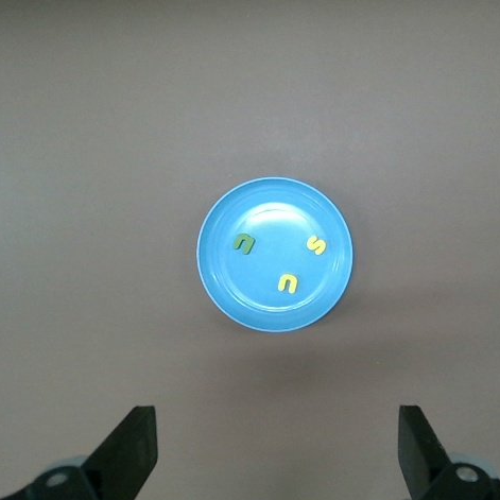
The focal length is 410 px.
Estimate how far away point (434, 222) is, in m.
0.539
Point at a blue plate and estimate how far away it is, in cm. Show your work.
Location: (274, 241)
Opposite edges: (197, 254), (351, 254)
Size in pixels = 351 - 197 = 154 px
True size ≈ 19.7 cm
Distance from the camera = focal length * true size / size in pixels = 410 * 19.7 / 154 = 52.4 cm
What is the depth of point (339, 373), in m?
0.562
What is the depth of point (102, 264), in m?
0.551
